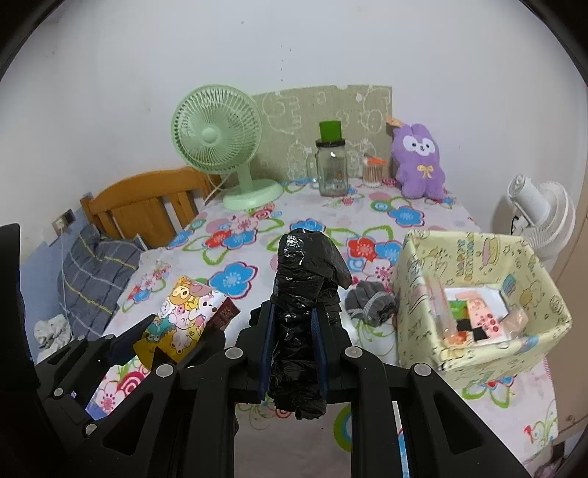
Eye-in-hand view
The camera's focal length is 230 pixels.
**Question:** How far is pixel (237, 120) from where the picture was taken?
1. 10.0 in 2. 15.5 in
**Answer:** 2.

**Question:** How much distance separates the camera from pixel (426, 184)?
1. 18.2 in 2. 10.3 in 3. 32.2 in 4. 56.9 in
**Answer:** 1.

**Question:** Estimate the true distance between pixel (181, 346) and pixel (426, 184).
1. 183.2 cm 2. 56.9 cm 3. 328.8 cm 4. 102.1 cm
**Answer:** 2.

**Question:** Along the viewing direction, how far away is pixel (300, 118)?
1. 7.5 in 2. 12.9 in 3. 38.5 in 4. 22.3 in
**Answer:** 4.

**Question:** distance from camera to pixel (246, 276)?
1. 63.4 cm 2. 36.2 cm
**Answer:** 2.

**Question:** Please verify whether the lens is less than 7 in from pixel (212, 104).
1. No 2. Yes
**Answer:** 1.

